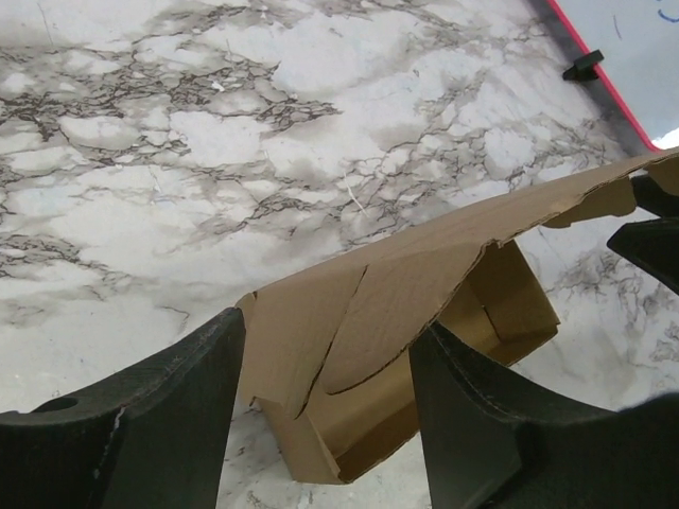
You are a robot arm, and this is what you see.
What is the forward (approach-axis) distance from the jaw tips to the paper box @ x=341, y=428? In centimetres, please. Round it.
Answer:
1 centimetre ahead.
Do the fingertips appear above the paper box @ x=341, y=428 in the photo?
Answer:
Yes.
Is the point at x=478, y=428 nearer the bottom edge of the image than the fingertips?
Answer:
Yes.
